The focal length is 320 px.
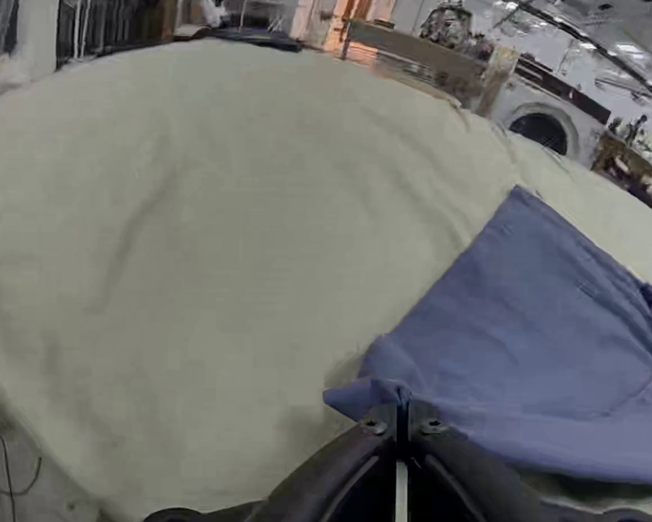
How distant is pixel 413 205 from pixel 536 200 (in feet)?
0.805

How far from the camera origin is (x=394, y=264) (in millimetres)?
259

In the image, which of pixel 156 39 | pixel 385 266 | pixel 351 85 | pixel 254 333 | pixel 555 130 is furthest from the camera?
pixel 156 39

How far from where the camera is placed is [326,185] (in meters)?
0.322

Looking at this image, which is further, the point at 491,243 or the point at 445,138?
the point at 445,138

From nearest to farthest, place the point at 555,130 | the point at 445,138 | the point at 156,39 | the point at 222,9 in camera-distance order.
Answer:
the point at 445,138
the point at 555,130
the point at 222,9
the point at 156,39

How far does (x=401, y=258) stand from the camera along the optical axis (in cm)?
26.4

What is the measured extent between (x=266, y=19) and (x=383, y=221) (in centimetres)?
578.2

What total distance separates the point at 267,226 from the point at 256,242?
22 mm

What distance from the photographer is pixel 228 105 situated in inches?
16.86

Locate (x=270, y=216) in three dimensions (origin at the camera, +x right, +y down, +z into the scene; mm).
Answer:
(-48, -38, 273)

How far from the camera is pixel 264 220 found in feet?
0.881

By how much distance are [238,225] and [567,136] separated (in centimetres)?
170.7

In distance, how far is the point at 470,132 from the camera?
2.108 ft

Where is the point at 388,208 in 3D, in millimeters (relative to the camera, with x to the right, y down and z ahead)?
(62, -54, 315)

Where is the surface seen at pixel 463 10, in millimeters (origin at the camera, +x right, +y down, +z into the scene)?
(652, -1362, 1262)

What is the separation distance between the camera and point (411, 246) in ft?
0.913

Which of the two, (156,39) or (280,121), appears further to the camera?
(156,39)

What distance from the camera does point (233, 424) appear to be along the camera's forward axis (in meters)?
0.156

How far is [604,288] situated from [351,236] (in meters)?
0.328

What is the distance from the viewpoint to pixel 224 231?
0.824ft

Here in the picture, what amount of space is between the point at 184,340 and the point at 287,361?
0.213ft

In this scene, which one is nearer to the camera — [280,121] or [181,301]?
[181,301]
